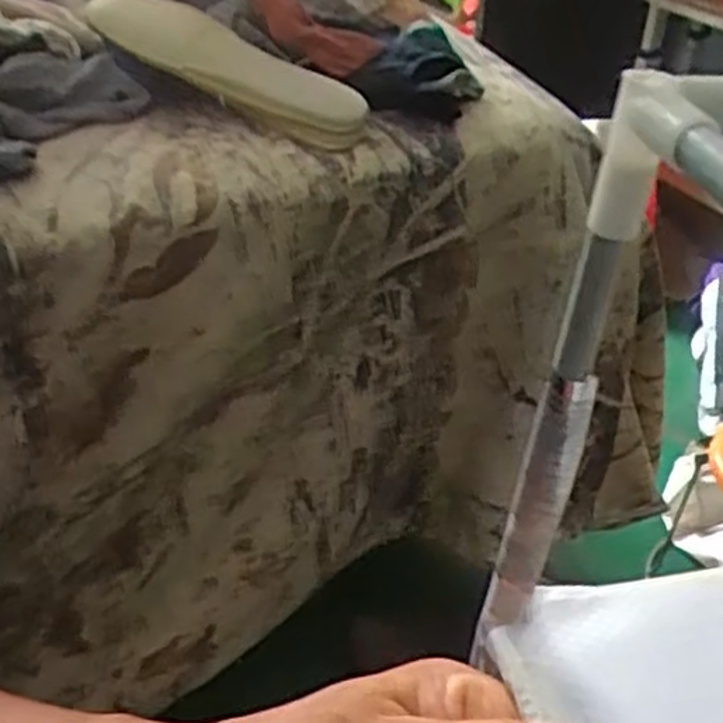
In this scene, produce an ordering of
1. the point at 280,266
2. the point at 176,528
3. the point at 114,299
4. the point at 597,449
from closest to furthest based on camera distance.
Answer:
the point at 114,299, the point at 280,266, the point at 176,528, the point at 597,449

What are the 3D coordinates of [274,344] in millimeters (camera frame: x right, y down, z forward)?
(-70, -14, 751)

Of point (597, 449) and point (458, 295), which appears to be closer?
point (458, 295)

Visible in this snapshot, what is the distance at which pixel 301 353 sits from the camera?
0.771m

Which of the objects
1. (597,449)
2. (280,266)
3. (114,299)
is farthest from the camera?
(597,449)

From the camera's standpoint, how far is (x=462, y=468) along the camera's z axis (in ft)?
3.331

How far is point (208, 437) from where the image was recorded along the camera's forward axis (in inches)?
30.07

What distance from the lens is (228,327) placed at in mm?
717

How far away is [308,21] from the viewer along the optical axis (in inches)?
30.66

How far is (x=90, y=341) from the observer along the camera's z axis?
65.0 centimetres

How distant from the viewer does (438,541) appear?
1073mm

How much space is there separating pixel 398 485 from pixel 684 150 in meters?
0.824

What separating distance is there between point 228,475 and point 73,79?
1.123 feet

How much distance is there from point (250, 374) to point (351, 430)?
13.1 cm

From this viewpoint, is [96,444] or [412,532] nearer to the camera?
[96,444]

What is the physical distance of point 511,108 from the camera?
825 mm

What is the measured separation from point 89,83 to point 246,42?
5.41 inches

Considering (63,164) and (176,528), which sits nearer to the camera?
(63,164)

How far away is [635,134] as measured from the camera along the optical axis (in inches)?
7.65

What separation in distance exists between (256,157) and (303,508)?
33.7 centimetres

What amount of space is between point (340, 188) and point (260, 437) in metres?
0.226

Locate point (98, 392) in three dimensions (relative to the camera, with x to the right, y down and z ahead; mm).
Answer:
(-190, 22, 676)

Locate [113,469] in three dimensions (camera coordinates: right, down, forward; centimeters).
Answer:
(-19.3, 8.4, 72.3)
